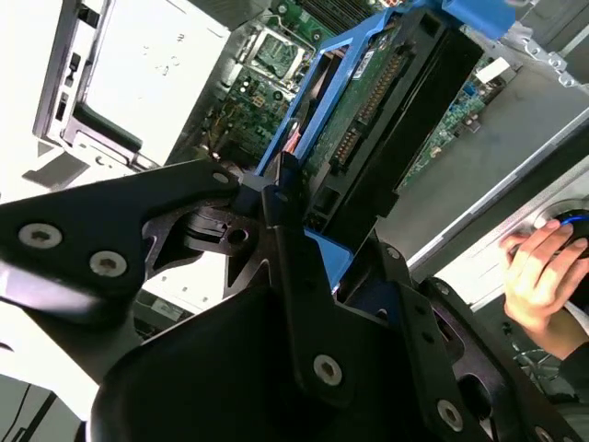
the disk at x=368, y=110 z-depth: 12 centimeters
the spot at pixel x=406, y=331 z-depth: 9 centimeters
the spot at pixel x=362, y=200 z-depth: 12 centimeters
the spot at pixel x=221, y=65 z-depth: 30 centimeters
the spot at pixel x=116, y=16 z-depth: 25 centimeters
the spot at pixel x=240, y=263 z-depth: 11 centimeters
